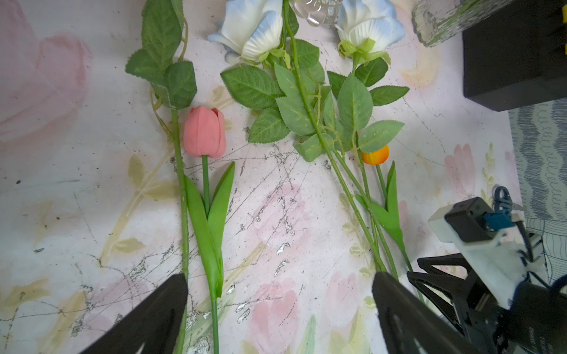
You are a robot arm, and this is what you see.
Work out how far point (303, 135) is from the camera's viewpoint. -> Somewhere near 9.0 inches.
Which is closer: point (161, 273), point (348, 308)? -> It's point (161, 273).
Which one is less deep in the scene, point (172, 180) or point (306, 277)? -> Looks like point (172, 180).
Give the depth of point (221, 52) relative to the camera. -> Around 8.3 inches.
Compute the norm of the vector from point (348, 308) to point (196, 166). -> It comes to 9.8 inches.
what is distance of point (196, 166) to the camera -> Around 7.7 inches.
